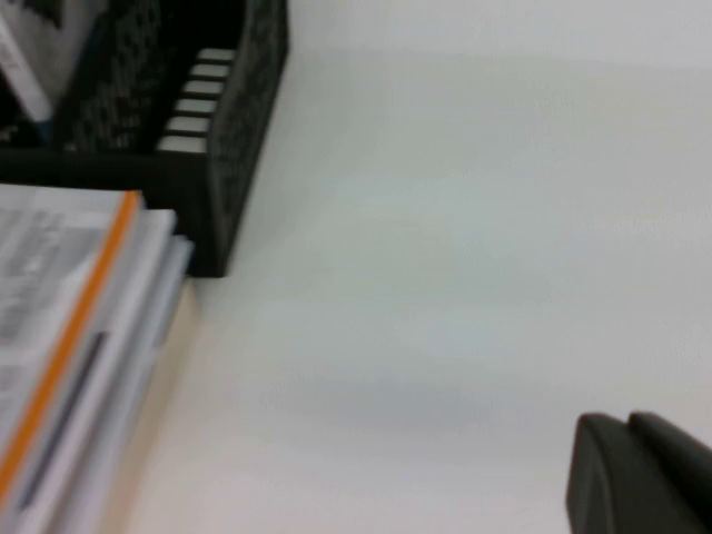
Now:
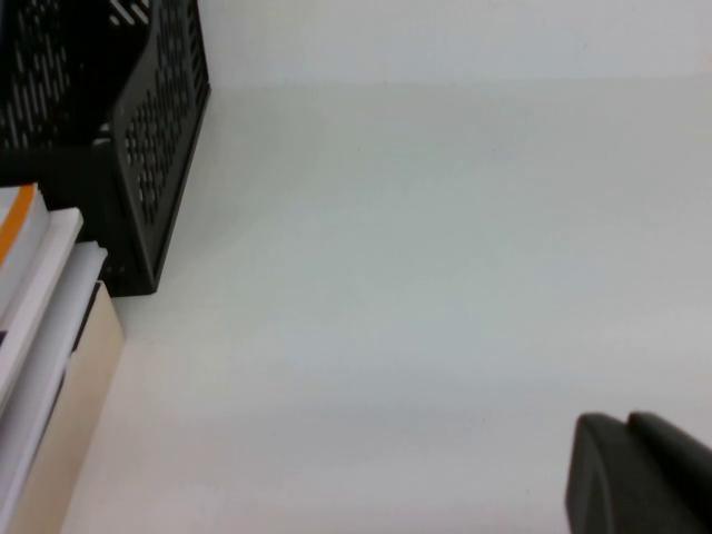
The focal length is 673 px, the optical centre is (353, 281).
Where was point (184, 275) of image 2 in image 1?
[255, 260]
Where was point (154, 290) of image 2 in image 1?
[228, 274]
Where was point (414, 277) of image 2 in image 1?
[462, 288]
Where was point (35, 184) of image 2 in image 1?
[139, 191]
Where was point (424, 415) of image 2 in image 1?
[453, 430]
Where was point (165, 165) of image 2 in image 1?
[246, 150]
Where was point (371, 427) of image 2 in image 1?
[406, 435]
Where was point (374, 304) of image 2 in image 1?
[422, 312]
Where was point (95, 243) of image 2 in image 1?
[183, 236]
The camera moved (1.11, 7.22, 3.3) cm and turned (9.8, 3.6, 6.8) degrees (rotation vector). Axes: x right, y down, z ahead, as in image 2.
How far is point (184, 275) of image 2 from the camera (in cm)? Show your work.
Same point in image 1: (255, 260)
Lens distortion: small
With the camera's turn undone = (255, 260) rotated by (-9.8, -3.6, -6.8) degrees = (215, 391)
Shift in y = 391 - 275 = 116 px
Pixels from centre = 391 - 281 = 110 px
Depth = (focal length · move down - pixels from centre · move ahead) / shift = (673 · 7.22 - 110 · 3.3) / 116 = (4859.06 - 363) / 116 = 4496.06 / 116 = 38.8 cm
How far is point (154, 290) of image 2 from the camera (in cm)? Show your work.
Same point in image 1: (228, 274)
Lens distortion: small
With the camera's turn undone = (228, 274) rotated by (-9.8, -3.6, -6.8) degrees = (188, 409)
Shift in y = 409 - 290 = 119 px
Pixels from centre = 409 - 281 = 128 px
Depth = (focal length · move down - pixels from centre · move ahead) / shift = (673 · 7.22 - 128 · 3.3) / 119 = (4859.06 - 422.4) / 119 = 4436.66 / 119 = 37.3 cm
